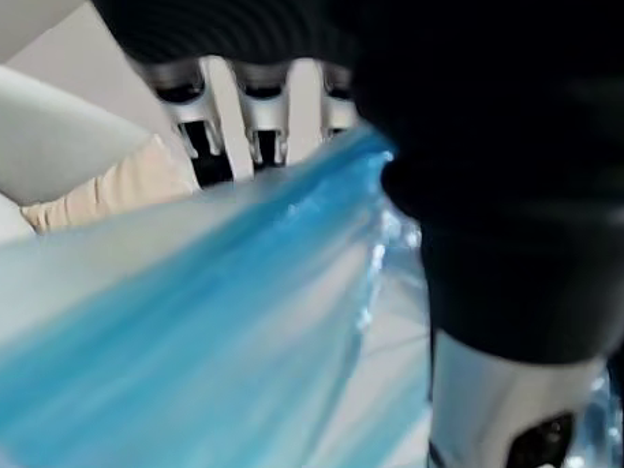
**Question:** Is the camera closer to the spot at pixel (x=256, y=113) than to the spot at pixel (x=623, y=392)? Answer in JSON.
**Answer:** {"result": false}

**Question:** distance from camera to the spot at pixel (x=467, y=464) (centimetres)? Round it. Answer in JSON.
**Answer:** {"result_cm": 7}

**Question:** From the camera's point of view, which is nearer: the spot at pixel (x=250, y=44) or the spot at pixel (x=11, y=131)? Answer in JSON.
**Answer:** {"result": "spot at pixel (x=250, y=44)"}

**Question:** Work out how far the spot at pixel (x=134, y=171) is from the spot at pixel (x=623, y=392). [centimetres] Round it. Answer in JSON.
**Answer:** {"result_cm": 92}

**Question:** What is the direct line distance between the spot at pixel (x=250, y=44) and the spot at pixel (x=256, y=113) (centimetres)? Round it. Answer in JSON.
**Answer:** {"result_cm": 9}

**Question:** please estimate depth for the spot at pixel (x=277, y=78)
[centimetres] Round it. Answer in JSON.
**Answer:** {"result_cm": 12}

